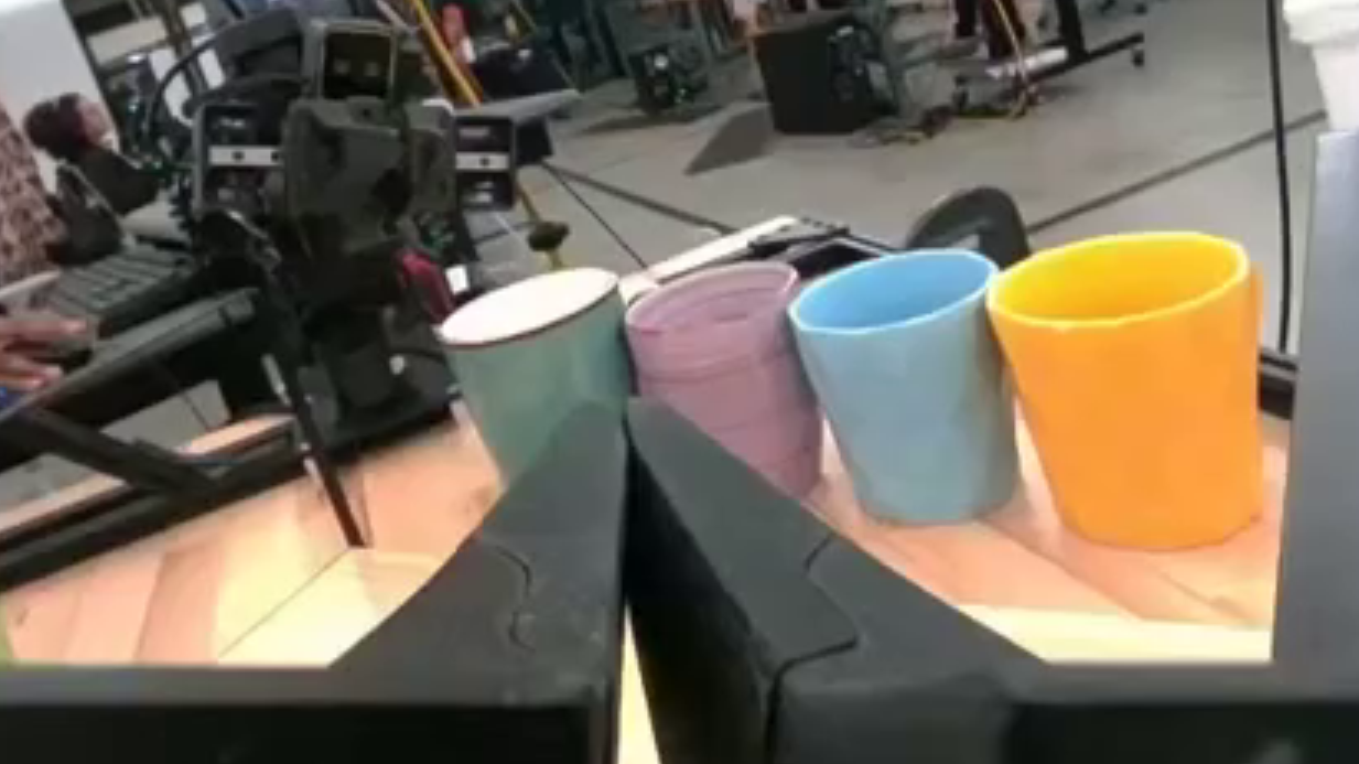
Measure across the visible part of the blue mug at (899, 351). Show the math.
Real size ~ 12.3 cm
Edge pixels: (889, 254), (919, 524)
Size in the image = sqrt((919 - 889)**2 + (524 - 254)**2) = 272 px
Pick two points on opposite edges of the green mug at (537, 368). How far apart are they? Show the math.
Real size ~ 8.5 cm
Edge pixels: (468, 403), (622, 326)
Size in the image = sqrt((622 - 468)**2 + (403 - 326)**2) = 172 px
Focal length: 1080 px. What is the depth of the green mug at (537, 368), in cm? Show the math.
Depth = focal length * real size / size in the image = 1080 * 8.5 / 172 = 53.4 cm
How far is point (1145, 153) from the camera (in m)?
3.289
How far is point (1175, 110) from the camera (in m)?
3.592
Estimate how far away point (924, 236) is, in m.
0.728
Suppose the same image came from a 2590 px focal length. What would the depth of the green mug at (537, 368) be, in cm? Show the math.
Depth = focal length * real size / size in the image = 2590 * 8.5 / 172 = 128.0 cm
